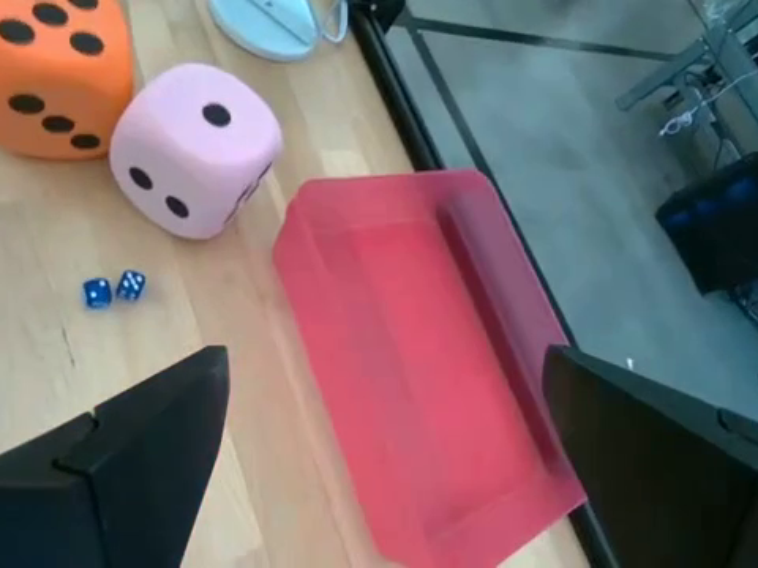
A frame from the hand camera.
In reality, the pink die is 8.1cm wide.
Relative to the camera, the pink die sits at a depth of 27.6cm.
